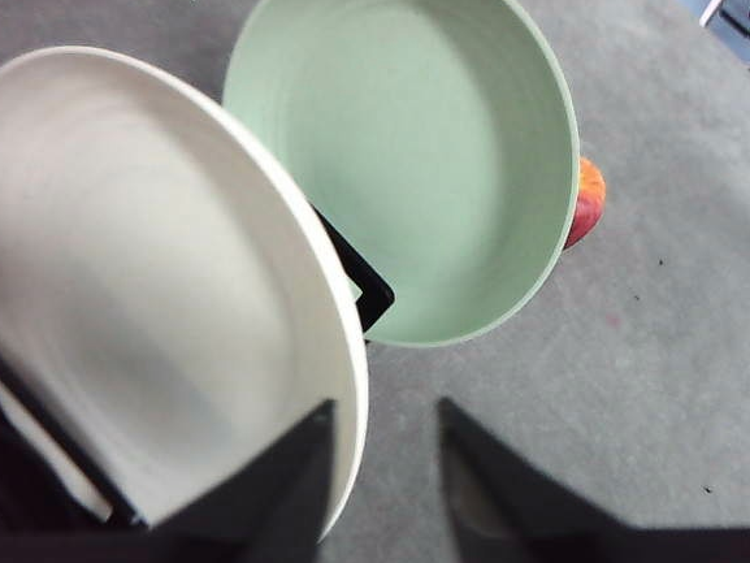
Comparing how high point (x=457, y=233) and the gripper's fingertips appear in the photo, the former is higher.
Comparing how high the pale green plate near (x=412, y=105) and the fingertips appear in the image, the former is higher.
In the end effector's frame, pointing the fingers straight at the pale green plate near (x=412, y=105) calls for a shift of 0.5 inches right and 2.3 inches up.
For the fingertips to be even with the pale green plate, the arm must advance 8.1 inches.
